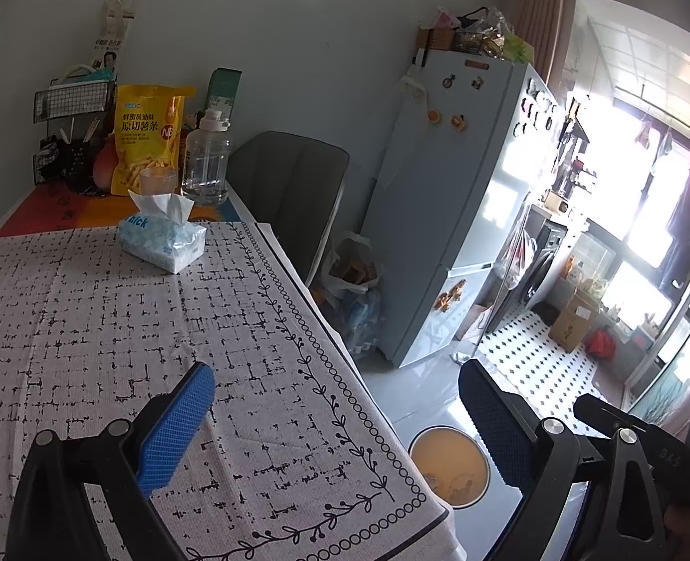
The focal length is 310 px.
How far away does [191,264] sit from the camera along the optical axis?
1.533 feet

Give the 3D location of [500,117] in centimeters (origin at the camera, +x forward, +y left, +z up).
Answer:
(86.4, -54.7, 56.5)

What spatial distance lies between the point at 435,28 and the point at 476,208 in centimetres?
81.9

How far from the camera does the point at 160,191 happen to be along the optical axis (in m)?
0.53

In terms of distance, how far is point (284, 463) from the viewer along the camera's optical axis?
0.25 meters

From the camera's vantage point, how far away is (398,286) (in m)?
1.36

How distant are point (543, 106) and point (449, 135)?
456 millimetres

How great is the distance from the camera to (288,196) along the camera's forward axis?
3.202 ft

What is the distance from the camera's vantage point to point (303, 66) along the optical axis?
2.991 feet

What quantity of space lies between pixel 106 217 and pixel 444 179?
1100 mm

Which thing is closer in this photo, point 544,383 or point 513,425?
point 513,425

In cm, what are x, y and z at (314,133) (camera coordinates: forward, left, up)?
(110.5, 11.8, 57.8)

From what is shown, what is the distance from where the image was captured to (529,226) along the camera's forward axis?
156.2cm

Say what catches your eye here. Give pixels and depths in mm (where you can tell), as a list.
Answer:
- blue tissue pack (161, 240): 414 mm
- yellow snack bag (148, 138): 569 mm
- wire rack (71, 103)
- clear bottle (206, 158)

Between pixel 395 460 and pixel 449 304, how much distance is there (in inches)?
43.63

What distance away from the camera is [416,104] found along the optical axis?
111.3 centimetres

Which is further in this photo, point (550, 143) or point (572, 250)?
point (572, 250)

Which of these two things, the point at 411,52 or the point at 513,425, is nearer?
the point at 513,425
